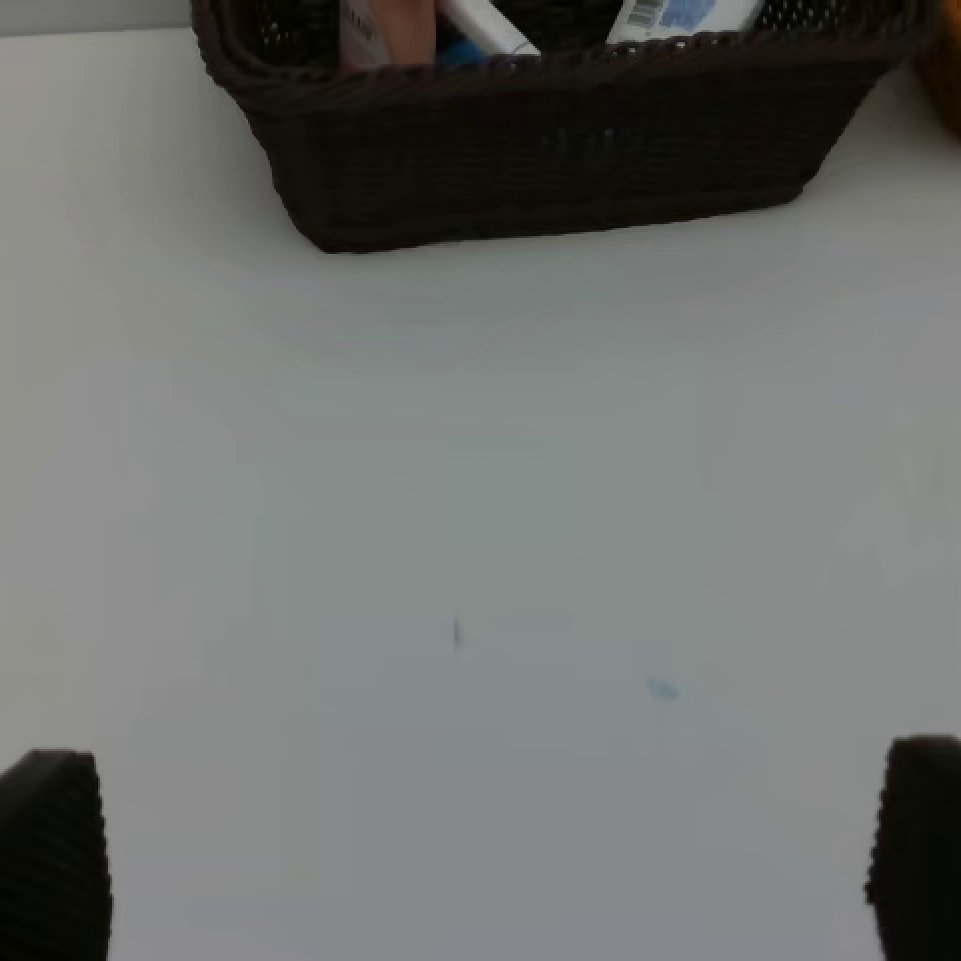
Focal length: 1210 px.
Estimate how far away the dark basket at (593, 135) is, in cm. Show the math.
Actual size ≈ 23.3 cm
Opposite edges: (253, 126), (845, 126)
Apparent size = 845 − 253 = 592 px
Depth = focal length × actual size ÷ apparent size = 1210 × 23.3 ÷ 592 = 47.6 cm
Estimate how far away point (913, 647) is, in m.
0.390
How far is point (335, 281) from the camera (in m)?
0.493
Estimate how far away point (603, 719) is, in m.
0.371
